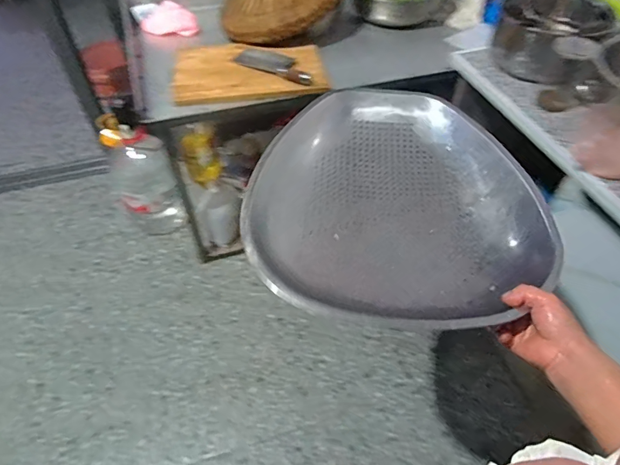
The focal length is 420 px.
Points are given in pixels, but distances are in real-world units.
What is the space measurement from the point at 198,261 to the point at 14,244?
2.485 feet

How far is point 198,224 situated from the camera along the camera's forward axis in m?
1.558

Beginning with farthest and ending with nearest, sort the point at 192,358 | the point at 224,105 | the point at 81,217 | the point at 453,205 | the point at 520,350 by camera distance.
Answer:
the point at 81,217 > the point at 192,358 > the point at 224,105 > the point at 453,205 > the point at 520,350

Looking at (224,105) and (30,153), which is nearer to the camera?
(224,105)

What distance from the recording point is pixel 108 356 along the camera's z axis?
4.602 feet

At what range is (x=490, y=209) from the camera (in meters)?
0.607

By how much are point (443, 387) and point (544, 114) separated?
86.7 centimetres

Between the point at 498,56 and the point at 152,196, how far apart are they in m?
1.260

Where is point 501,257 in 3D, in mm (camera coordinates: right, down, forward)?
(253, 32, 557)

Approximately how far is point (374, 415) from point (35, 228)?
1.528 meters

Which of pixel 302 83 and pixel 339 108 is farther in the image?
pixel 302 83

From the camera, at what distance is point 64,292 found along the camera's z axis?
1570 millimetres

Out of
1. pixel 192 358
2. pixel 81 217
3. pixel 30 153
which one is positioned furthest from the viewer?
pixel 30 153

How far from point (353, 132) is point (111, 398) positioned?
1135 mm

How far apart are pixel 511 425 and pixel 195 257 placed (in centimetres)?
122.4

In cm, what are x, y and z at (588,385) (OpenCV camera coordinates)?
(27.3, 15.0, 41.3)

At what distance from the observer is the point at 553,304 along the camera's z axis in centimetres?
44.5

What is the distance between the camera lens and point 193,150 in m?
1.784

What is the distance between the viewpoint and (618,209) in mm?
849

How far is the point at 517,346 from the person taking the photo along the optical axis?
48.5cm

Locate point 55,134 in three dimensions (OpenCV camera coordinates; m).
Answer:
(-1.278, -0.495, 2.126)

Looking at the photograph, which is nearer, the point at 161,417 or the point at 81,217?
the point at 161,417

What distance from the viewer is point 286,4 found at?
4.241ft
